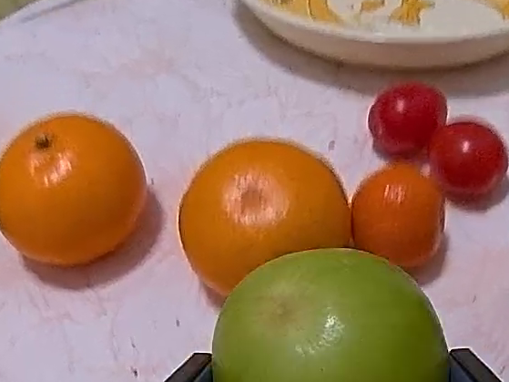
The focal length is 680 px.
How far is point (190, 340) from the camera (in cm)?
23.1
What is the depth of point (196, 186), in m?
0.227
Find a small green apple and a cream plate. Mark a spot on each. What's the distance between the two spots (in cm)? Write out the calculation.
Small green apple: at (327, 343), depth ~ 12.5 cm
Cream plate: at (388, 14), depth ~ 35.0 cm
Offset across the image ~ 13.3 cm
Depth offset = 35.0 - 12.5 = 22.5 cm
Total distance = sqrt(offset across the image**2 + depth offset**2) = sqrt(13.3**2 + 22.5**2) = 26.1 cm
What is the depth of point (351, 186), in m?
0.278
